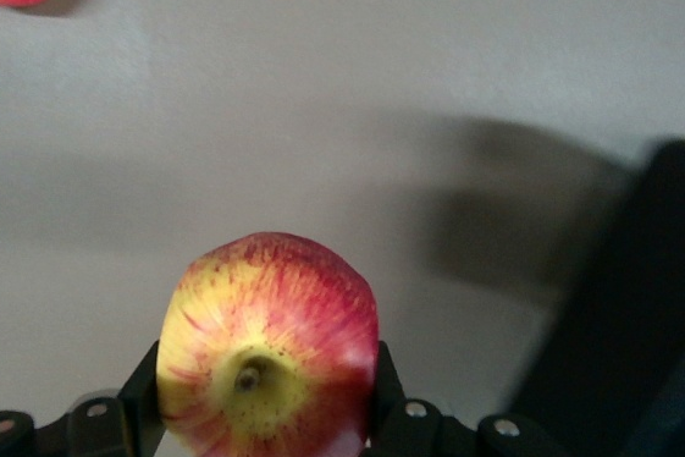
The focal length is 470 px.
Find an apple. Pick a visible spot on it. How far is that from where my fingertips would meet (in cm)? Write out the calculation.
Where the fingertips would meet: pixel (268, 378), depth ~ 16.4 cm
Apple: pixel (268, 356), depth ~ 12.4 cm
Ahead = object depth - fingertip depth = 12.4 - 16.4 = -4.0 cm
Right of the fingertips ~ 0.2 cm
Down from the fingertips ~ -2.1 cm
Total distance = sqrt(ahead**2 + right**2 + down**2) = sqrt((-4.0)**2 + 0.2**2 + (-2.1)**2) = 4.5 cm
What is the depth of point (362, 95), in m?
0.340
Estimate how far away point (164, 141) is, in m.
0.343
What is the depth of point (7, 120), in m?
0.336
